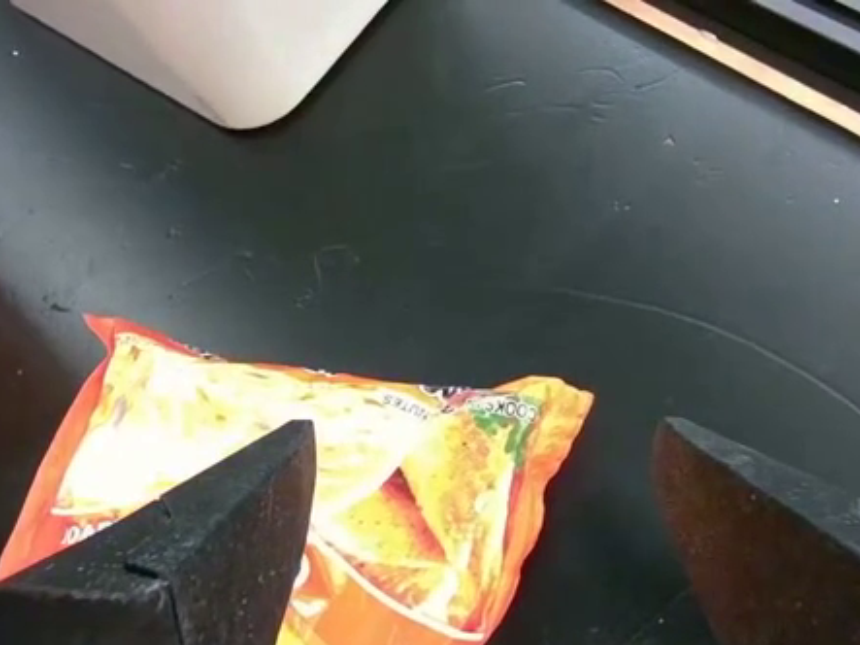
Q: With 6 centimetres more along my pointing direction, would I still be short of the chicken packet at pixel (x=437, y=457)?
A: No
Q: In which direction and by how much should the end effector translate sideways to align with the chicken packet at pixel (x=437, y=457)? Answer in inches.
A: 0.4 inches left
